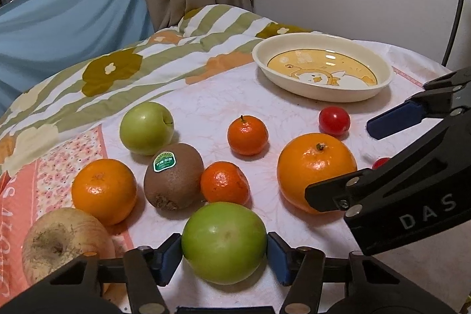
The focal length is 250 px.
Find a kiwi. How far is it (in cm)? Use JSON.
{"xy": [173, 176], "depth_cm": 18.0}
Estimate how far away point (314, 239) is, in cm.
17.1
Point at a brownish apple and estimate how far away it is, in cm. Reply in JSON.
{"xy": [63, 244], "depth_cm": 13.1}
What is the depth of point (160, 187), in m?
0.179
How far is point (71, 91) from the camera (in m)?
0.785
